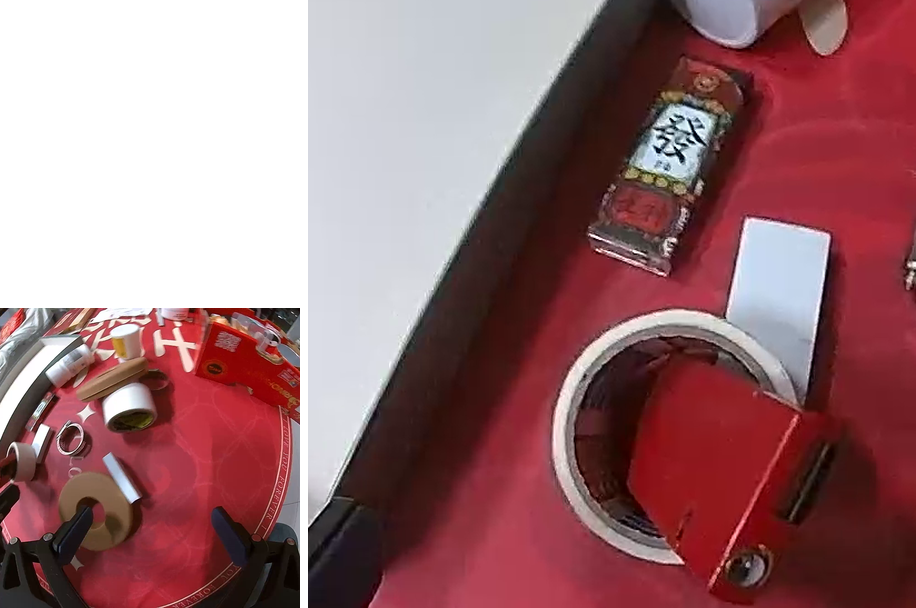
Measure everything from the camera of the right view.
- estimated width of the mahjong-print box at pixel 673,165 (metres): 0.023
